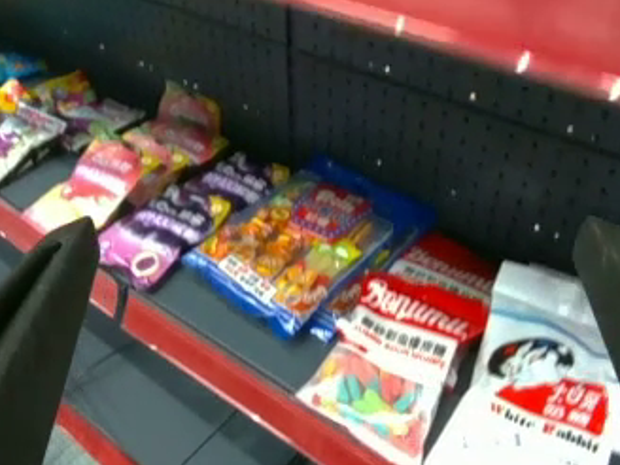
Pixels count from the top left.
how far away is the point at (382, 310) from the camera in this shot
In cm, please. It's about 60.8 cm away.
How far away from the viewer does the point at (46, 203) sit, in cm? It's 79.0 cm away.
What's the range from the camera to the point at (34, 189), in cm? The point at (34, 189) sits about 83.1 cm away.
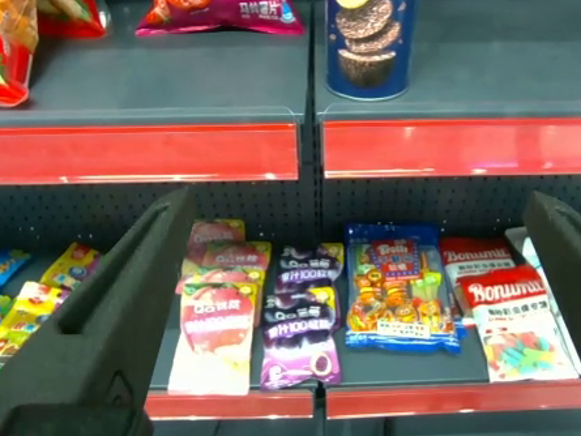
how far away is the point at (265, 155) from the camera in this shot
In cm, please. It's about 30.2 cm away.
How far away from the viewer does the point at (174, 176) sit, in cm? It's 31.4 cm away.
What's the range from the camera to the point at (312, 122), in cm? The point at (312, 122) sits about 31.3 cm away.
